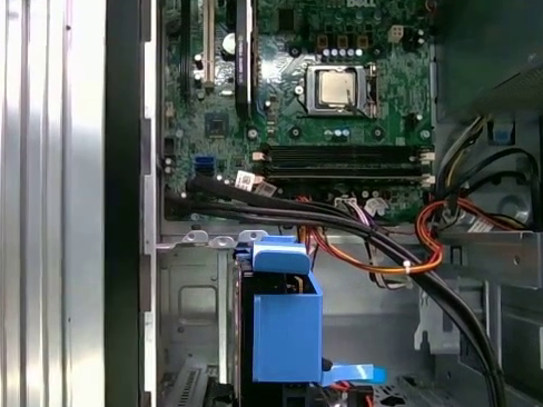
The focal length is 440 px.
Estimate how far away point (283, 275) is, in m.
0.131
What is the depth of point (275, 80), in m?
0.398
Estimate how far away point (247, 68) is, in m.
0.328
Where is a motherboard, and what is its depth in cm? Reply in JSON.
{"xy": [298, 56], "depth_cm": 39.8}
